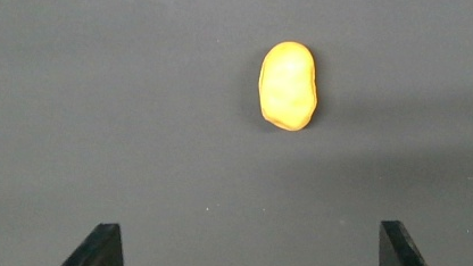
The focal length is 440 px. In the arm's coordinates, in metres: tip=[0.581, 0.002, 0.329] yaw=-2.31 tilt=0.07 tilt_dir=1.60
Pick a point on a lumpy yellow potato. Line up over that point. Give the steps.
Lumpy yellow potato: at (288, 88)
Spot straight below the gripper: (283, 108)
Offset right in the image ≈ 0.006 m
Offset up in the image ≈ 0.020 m
Image right, in the arm's axes = (cos(yaw), sin(yaw)) = (cos(-2.31), sin(-2.31)) = (-0.674, -0.739)
Image up, in the arm's axes = (-sin(yaw), cos(yaw)) = (0.739, -0.674)
Move = offset right × image right + offset up × image up = 0.006 × (-0.674, -0.739) + 0.020 × (0.739, -0.674) = (0.011, -0.018) m
Goal = tip + move = (0.581, 0.002) + (0.011, -0.018) = (0.592, -0.016) m
Distance to move = √(0.011² + (-0.018)²) = 0.021 m
Lined up to begin with (within 0.02 m)? 0.021 ≥ 0.02, so no
